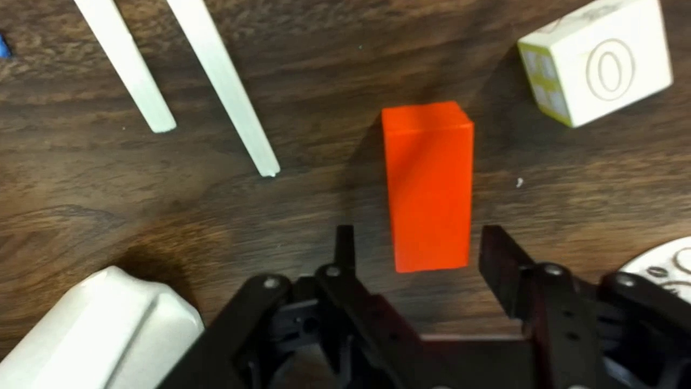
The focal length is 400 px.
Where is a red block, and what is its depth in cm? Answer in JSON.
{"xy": [432, 194], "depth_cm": 13.6}
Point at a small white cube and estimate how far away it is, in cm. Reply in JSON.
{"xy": [610, 71], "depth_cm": 12.0}
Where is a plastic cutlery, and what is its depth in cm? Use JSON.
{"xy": [230, 91], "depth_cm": 15.2}
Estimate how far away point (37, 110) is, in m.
0.16
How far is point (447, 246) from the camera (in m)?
0.15
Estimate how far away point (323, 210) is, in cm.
17.9
